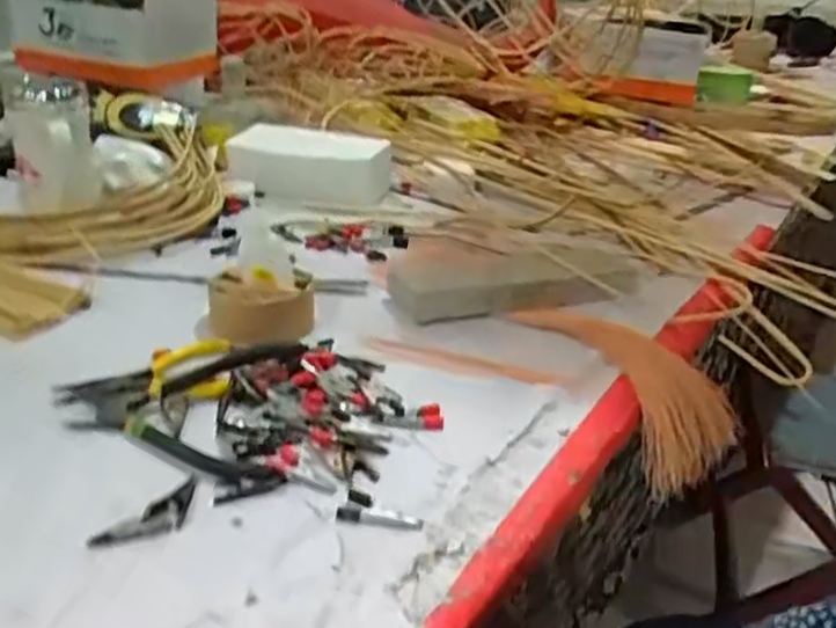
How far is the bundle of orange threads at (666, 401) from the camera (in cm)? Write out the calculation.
Edge pixels: (547, 309), (693, 485)
Actual size ≈ 17.9 cm
Apparent size = sqrt((693 - 547)^2 + (485 - 309)^2) = 229 px
Focal length ≈ 800 px
Depth = focal length * actual size / apparent size = 800 * 17.9 / 229 = 62.5 cm
